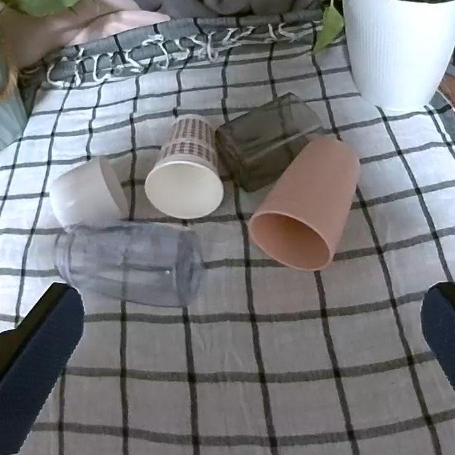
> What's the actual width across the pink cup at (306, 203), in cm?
Just about 6.7 centimetres.
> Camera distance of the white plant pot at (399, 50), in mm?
About 396 millimetres from the camera.
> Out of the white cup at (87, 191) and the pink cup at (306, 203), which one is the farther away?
Looks like the white cup.
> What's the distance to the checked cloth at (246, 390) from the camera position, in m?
Estimated at 0.288 metres.
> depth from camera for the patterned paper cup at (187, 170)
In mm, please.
It's roughly 365 millimetres from the lens.
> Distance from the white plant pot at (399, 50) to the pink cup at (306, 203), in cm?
roughly 20.3 centimetres
